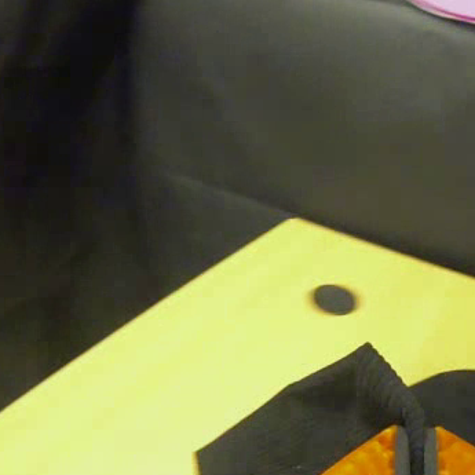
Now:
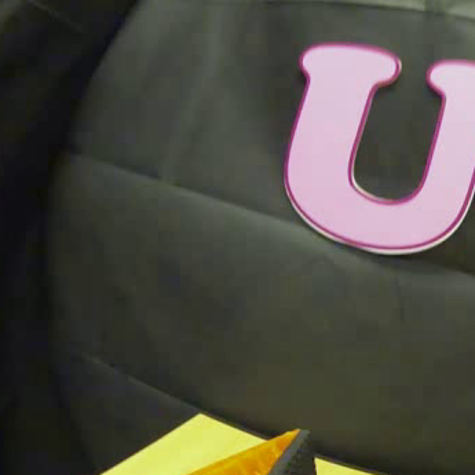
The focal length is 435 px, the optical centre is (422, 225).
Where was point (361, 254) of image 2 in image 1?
[474, 29]
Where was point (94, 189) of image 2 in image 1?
[180, 6]
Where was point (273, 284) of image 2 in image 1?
[380, 66]
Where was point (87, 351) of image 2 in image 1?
[170, 173]
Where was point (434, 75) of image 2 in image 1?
out of view
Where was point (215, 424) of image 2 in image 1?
[306, 228]
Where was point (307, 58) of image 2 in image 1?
out of view
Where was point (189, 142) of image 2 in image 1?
out of view
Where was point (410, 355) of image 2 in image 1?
out of view
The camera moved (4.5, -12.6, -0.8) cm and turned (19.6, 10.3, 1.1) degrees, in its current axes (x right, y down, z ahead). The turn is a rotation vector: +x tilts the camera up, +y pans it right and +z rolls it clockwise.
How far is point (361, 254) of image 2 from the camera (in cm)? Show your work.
Same point in image 1: (474, 29)
Lens distortion: too large to triangulate
Depth ≈ 52.8 cm
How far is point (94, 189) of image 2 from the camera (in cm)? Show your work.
Same point in image 1: (180, 6)
Lens distortion: too large to triangulate
Depth ≈ 56.1 cm
